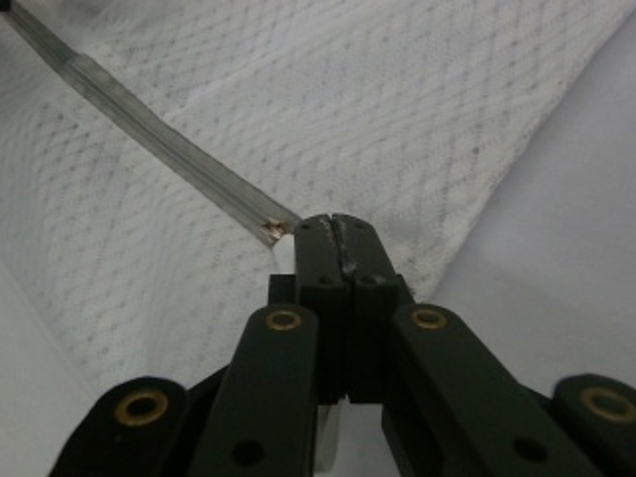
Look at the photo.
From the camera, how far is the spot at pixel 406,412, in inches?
2.7
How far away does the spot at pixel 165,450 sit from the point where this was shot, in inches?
1.9
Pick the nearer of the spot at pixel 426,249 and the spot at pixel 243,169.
spot at pixel 426,249
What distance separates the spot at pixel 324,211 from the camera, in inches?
5.2
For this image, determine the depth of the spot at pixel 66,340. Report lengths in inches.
5.6
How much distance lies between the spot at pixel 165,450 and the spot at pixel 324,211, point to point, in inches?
3.6
